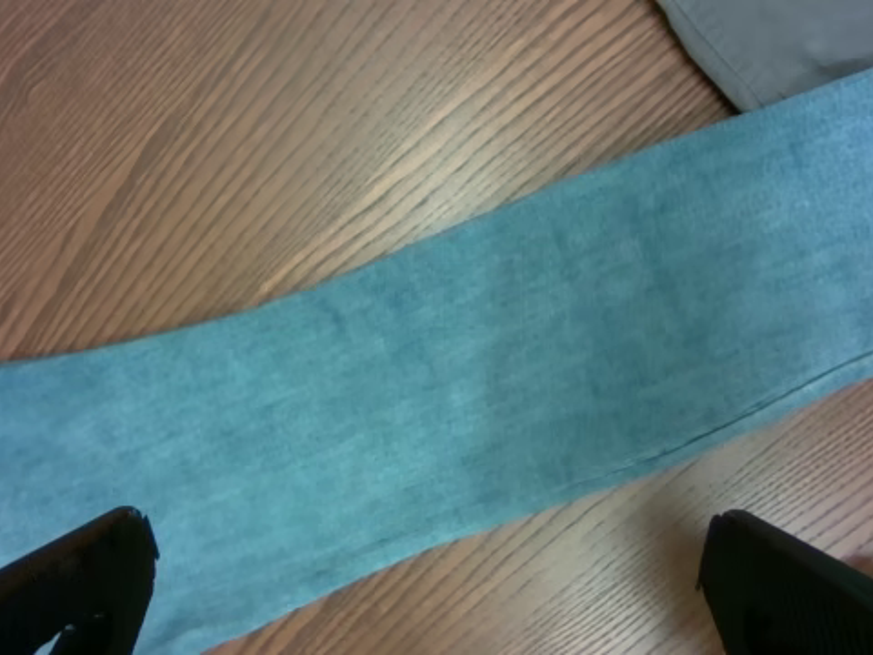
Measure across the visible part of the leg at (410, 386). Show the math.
True size ~ 17.9 cm
Edges: (371, 264), (460, 538)
Size in pixels = sqrt((460 - 371)**2 + (538 - 264)**2) = 288 px
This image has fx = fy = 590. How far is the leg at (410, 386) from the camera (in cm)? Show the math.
Distance from the camera = focal length * true size / size in pixels = 590 * 17.9 / 288 = 36.7 cm
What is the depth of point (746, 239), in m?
0.313
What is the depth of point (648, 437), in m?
0.344
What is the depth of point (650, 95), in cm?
32.3
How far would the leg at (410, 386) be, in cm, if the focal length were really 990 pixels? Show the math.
Distance from the camera = focal length * true size / size in pixels = 990 * 17.9 / 288 = 61.5 cm
